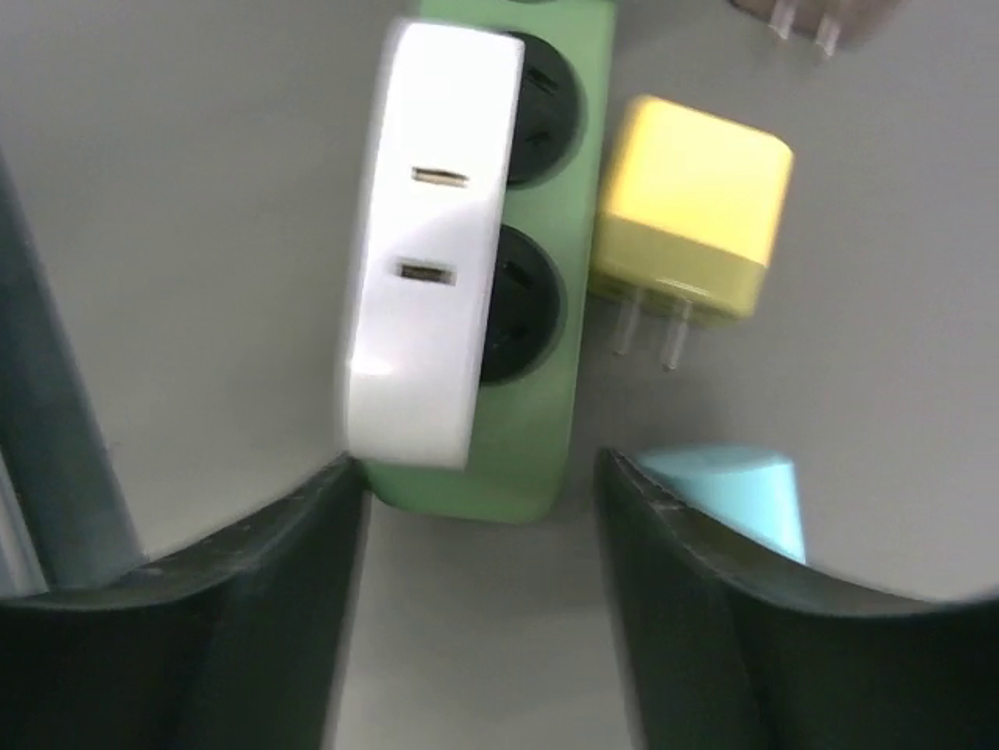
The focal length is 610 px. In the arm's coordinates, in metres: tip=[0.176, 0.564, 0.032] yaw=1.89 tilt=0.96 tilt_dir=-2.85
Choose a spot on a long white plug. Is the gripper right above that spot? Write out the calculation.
Long white plug: pixel (428, 235)
Spot straight below the gripper: (484, 463)
Gap right in the image ≈ -0.011 m
Gap up in the image ≈ 0.035 m
Image right, in the arm's axes = (cos(yaw), sin(yaw)) = (cos(1.89), sin(1.89)) = (-0.314, 0.949)
Image up, in the arm's axes = (-sin(yaw), cos(yaw)) = (-0.949, -0.314)
Move = gap right × image right + gap up × image up = -0.011 × (-0.314, 0.949) + 0.035 × (-0.949, -0.314) = (-0.030, -0.021) m
Target = tip + move = (0.176, 0.564) + (-0.030, -0.021) = (0.146, 0.543) m
Length of the move = √((-0.030)² + (-0.021)²) = 0.037 m
Lined up (within 0.02 m)? 0.037 ≥ 0.02, so no
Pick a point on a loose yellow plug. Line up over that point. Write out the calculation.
Loose yellow plug: pixel (687, 203)
Spot straight below the gripper: (484, 463)
Gap right in the image ≈ 0.046 m
Gap up in the image ≈ 0.062 m
Image right, in the arm's axes = (cos(yaw), sin(yaw)) = (cos(1.89), sin(1.89)) = (-0.314, 0.949)
Image up, in the arm's axes = (-sin(yaw), cos(yaw)) = (-0.949, -0.314)
Move = gap right × image right + gap up × image up = 0.046 × (-0.314, 0.949) + 0.062 × (-0.949, -0.314) = (-0.073, 0.024) m
Target = tip + move = (0.176, 0.564) + (-0.073, 0.024) = (0.103, 0.588) m
Length of the move = √((-0.073)² + 0.024²) = 0.077 m
Lined up before moving (within 0.02 m)? 0.077 ≥ 0.02, so no
